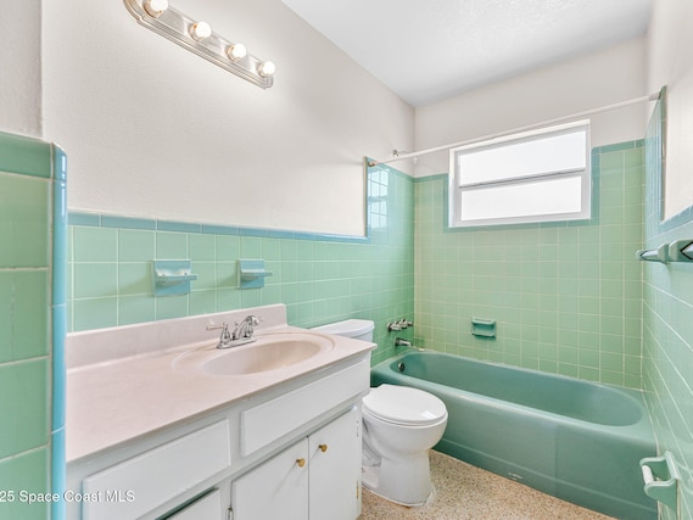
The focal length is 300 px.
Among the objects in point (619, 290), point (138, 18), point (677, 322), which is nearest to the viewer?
point (677, 322)

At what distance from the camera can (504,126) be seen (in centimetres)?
229

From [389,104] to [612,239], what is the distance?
1890 millimetres

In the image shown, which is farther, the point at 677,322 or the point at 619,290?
the point at 619,290

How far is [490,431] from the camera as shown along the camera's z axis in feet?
5.53

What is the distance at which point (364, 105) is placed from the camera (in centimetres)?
223

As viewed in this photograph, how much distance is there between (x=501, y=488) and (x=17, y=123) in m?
2.23

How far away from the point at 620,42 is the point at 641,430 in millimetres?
2282

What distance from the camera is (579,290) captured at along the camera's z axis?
201 centimetres

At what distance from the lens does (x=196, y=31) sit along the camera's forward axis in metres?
1.27

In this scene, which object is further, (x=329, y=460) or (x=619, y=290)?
(x=619, y=290)

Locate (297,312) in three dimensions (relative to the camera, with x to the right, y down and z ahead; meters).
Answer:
(-0.27, 0.30, 1.74)

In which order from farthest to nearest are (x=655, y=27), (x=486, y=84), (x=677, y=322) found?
(x=486, y=84), (x=655, y=27), (x=677, y=322)

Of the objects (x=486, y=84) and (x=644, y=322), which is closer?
(x=644, y=322)

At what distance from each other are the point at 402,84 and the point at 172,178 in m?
1.96

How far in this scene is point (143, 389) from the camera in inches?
34.4

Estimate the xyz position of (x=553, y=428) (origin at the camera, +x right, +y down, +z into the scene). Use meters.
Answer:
(1.07, 0.86, 1.50)

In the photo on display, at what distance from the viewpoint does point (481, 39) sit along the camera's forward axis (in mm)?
1867

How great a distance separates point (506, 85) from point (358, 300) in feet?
6.57

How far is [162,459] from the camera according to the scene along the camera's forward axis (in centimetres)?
70

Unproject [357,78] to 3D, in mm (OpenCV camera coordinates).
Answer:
(85, -1307, 2166)

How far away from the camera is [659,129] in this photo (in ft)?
4.32

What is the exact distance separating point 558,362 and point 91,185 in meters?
2.77
